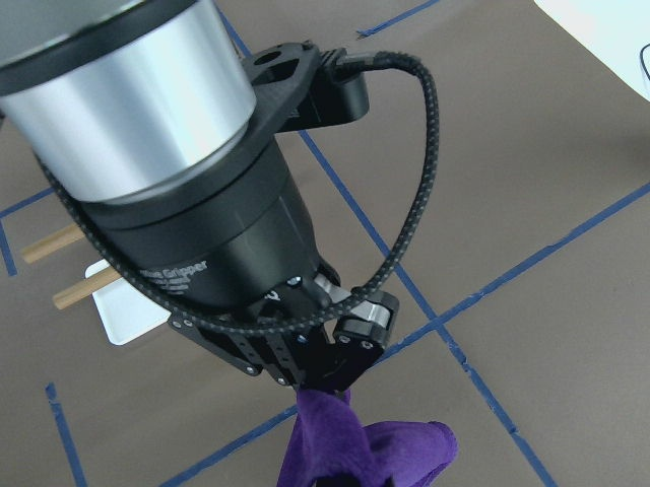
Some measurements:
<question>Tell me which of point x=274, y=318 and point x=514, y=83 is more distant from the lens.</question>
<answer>Of point x=274, y=318 and point x=514, y=83, the one with the larger depth is point x=514, y=83.</answer>
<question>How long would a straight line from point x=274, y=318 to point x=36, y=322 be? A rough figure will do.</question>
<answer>Point x=274, y=318 and point x=36, y=322 sit about 48 centimetres from each other.</answer>
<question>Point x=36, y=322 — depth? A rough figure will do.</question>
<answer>In camera coordinates, point x=36, y=322 has a depth of 54 centimetres.</answer>
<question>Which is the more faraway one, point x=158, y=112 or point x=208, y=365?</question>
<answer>Seen from the camera, of point x=158, y=112 and point x=208, y=365 the further one is point x=208, y=365.</answer>
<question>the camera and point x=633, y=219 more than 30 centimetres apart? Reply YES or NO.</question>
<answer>YES</answer>
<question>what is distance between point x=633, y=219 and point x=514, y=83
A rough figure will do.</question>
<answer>The estimated distance from point x=514, y=83 to point x=633, y=219 is 23 centimetres.</answer>
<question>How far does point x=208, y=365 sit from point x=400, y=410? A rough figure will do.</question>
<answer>distance from point x=400, y=410 to point x=208, y=365 is roughly 21 centimetres</answer>
